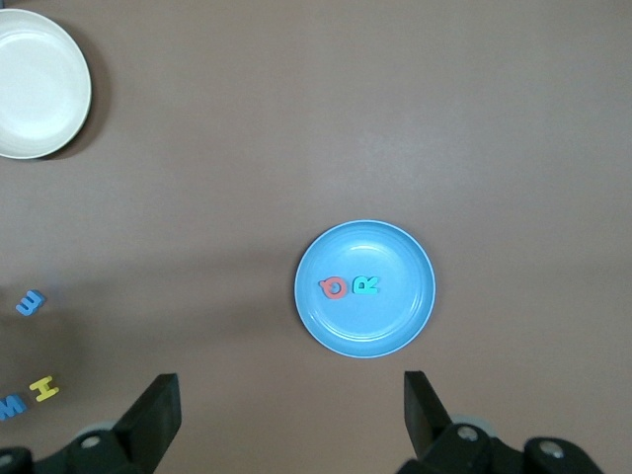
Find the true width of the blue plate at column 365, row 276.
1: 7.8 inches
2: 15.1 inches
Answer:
1
